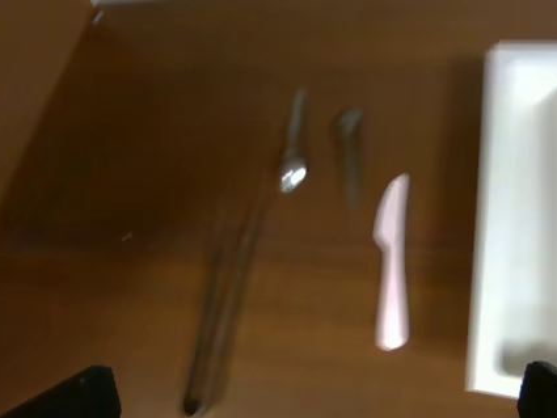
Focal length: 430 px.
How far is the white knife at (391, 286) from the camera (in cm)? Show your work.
Actual span ≈ 16.9 cm
Edge pixels: (391, 182), (391, 349)
Span in the image = 349 - 182 = 167 px
Distance from the camera = focal length × actual span / span in the image = 430 × 16.9 / 167 = 43.5 cm
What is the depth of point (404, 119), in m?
0.47
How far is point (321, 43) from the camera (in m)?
0.55
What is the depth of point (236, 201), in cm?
47.0
